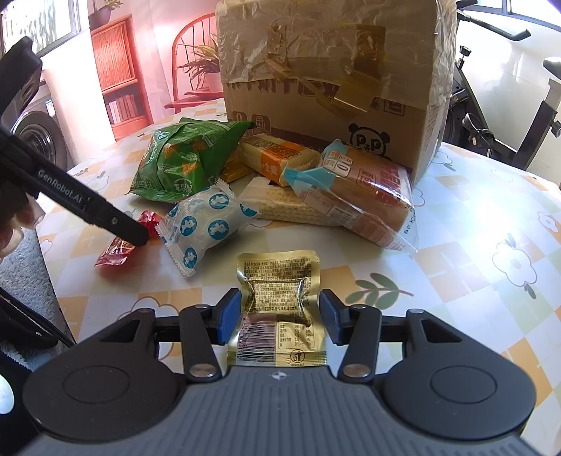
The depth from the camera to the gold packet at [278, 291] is 15 cm.
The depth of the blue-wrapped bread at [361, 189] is 17 cm.
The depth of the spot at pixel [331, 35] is 20 cm.
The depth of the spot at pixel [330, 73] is 23 cm.
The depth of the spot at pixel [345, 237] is 22 cm.
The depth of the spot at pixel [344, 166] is 18 cm.
